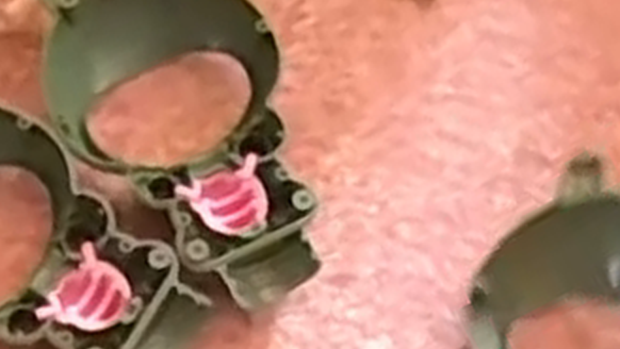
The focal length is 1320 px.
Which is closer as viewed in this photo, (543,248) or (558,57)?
(543,248)

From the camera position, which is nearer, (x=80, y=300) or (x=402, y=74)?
(x=80, y=300)

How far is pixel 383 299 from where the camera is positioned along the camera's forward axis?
0.334 meters

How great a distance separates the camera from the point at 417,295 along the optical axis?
336mm

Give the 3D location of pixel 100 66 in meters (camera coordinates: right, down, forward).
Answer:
(-0.055, -0.028, 0.346)

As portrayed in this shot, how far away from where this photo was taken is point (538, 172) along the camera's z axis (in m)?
0.352

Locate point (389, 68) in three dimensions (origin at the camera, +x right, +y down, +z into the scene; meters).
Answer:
(0.022, -0.029, 0.364)

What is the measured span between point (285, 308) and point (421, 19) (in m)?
0.096

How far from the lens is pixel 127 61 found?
1.143 ft

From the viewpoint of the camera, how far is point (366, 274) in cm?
33.7

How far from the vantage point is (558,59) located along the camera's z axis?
369mm

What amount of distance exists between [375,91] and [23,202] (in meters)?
0.099

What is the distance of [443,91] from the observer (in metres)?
0.362

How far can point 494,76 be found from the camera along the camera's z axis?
14.36 inches

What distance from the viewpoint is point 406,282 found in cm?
33.7

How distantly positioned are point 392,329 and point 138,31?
0.340ft

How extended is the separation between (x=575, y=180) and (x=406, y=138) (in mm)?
49

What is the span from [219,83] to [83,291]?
74 mm

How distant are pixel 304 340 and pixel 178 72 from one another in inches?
3.33

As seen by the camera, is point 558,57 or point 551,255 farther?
point 558,57

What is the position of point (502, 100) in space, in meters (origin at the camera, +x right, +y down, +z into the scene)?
(0.052, -0.020, 0.361)
